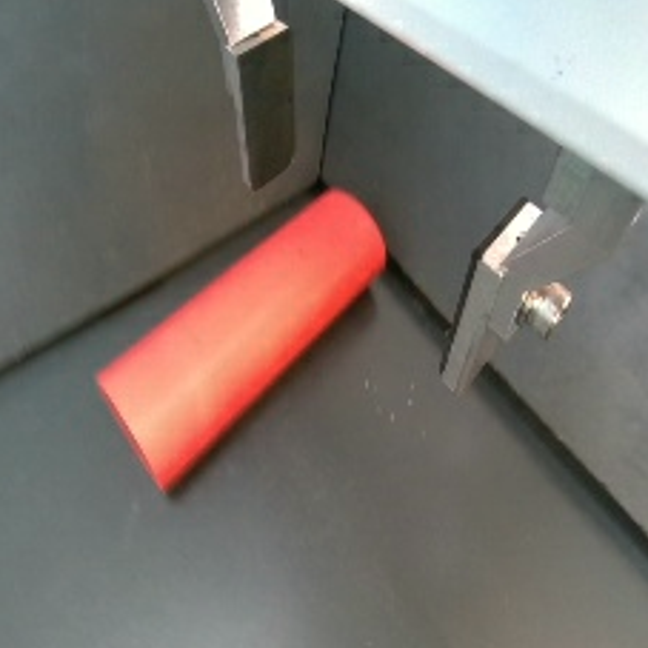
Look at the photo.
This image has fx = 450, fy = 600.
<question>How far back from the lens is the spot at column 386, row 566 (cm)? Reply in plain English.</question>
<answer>19.3 cm.</answer>
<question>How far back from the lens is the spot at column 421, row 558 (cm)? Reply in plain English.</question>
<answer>19.6 cm.</answer>
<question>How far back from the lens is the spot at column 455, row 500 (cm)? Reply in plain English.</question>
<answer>21.0 cm.</answer>
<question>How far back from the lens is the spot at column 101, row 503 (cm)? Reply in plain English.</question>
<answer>20.1 cm.</answer>
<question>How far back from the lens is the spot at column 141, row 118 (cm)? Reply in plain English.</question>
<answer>25.3 cm.</answer>
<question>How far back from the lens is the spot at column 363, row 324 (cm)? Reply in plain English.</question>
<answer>26.2 cm.</answer>
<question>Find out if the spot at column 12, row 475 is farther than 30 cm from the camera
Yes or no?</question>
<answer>no</answer>
